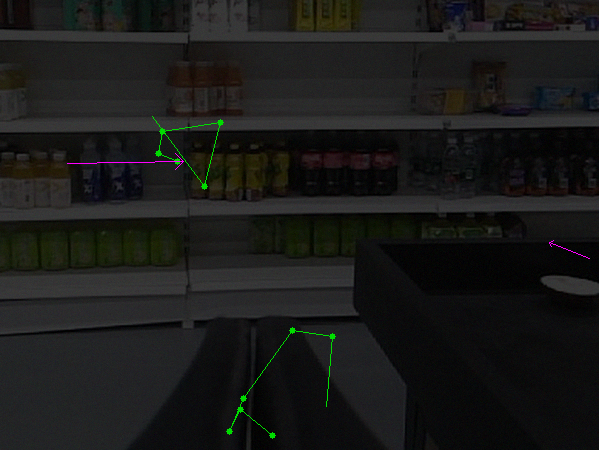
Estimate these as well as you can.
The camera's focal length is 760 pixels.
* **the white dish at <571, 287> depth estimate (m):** 1.02
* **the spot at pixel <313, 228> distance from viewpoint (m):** 2.87
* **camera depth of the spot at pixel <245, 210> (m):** 2.62
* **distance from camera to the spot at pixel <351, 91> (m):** 2.91
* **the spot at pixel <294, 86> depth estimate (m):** 2.86
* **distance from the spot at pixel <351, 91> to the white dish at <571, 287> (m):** 1.98
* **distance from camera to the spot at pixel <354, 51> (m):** 2.86
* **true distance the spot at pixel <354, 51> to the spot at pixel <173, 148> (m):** 0.78
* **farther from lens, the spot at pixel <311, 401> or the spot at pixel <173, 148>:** spot at pixel <173, 148>
